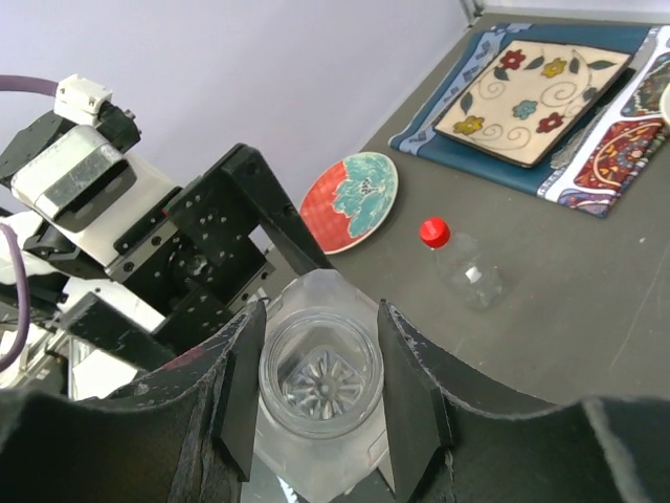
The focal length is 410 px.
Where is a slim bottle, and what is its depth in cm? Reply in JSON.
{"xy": [466, 271], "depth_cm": 45.8}
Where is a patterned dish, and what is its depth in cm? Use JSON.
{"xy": [350, 199], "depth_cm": 76.0}
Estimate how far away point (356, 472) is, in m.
0.144
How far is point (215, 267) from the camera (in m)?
0.259
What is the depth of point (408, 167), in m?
0.724
